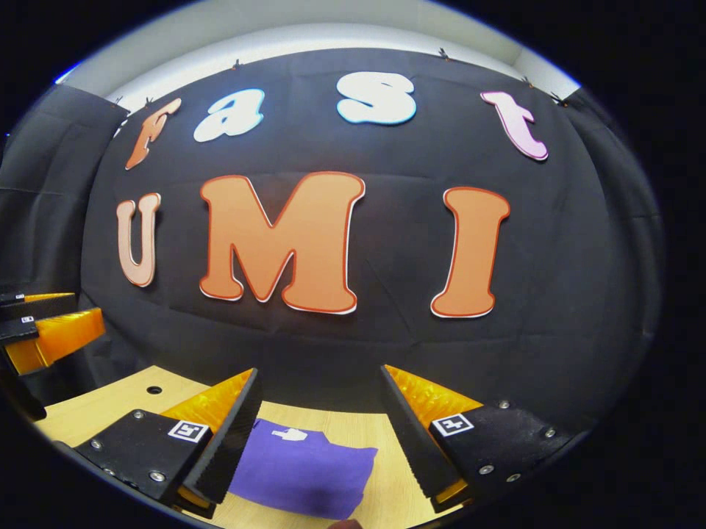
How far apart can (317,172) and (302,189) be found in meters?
0.048

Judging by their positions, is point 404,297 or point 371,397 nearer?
point 404,297

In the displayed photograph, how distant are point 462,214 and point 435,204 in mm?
60

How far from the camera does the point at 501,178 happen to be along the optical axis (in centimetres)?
39.9

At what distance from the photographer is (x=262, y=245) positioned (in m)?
0.428

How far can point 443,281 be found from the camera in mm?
437

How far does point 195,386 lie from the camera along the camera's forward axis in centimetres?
51.4

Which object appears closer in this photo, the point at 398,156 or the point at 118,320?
the point at 398,156

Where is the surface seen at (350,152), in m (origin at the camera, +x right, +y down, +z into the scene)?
(0.004, -0.241, 0.403)

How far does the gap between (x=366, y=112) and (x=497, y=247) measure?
1.339 ft

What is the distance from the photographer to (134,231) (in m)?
0.453

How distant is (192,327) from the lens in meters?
0.474

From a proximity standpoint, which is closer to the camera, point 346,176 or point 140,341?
point 346,176

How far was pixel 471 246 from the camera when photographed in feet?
1.385

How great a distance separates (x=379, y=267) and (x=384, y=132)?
30.3 centimetres

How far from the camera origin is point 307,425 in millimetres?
461

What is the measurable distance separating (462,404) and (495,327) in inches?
18.45

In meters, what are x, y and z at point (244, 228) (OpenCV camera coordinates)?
(-0.210, -0.083, 0.423)

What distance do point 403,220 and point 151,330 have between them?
74.8 centimetres

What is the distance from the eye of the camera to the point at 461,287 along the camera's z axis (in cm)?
43.7

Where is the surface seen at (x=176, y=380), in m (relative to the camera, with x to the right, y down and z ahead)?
(-0.542, 0.427, 0.508)
